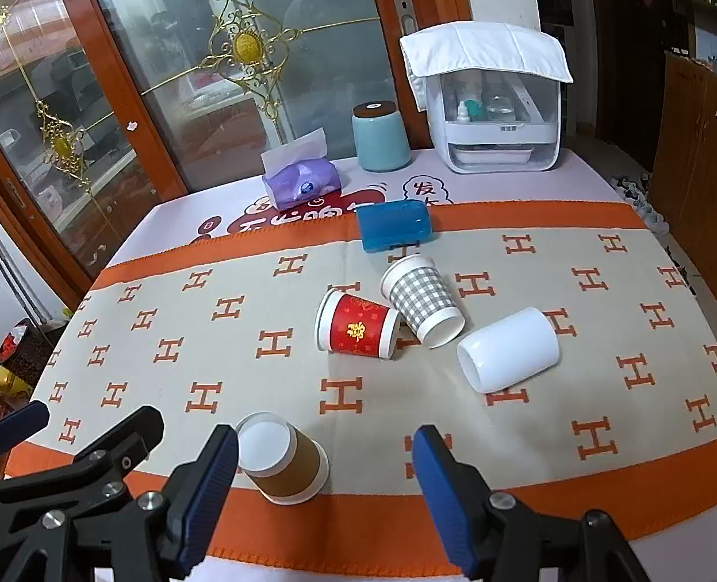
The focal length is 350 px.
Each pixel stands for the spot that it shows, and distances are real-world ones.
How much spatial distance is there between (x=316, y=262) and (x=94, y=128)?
0.88 meters

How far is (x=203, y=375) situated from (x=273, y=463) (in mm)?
223

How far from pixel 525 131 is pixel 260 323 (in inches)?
22.44

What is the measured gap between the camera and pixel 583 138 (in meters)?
2.24

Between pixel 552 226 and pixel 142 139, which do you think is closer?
pixel 552 226

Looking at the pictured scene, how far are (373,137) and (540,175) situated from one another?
0.34 meters

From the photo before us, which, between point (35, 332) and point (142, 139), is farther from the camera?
point (35, 332)

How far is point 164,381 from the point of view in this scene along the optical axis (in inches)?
16.18

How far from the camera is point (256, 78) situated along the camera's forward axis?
0.68 m

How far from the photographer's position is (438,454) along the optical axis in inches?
3.47

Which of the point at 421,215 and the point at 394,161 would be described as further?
the point at 394,161

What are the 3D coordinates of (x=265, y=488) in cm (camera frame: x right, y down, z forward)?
(-7.7, 16.7, 25.8)

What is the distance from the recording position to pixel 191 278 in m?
0.56

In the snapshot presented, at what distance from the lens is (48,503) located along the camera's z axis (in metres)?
0.06

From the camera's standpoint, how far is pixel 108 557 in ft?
0.16

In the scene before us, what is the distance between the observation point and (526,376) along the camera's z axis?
30.8 centimetres

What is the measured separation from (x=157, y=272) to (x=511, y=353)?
2.046 ft

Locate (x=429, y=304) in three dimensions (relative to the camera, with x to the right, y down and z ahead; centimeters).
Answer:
(7.2, 1.2, 35.4)

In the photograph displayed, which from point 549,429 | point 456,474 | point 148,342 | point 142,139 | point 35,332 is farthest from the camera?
point 35,332

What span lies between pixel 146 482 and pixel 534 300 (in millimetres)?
518

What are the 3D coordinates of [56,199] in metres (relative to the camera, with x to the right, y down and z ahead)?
(-1.378, -0.499, 1.153)

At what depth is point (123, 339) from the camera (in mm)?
489

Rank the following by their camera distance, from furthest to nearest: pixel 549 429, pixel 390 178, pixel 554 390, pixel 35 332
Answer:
pixel 35 332
pixel 390 178
pixel 554 390
pixel 549 429
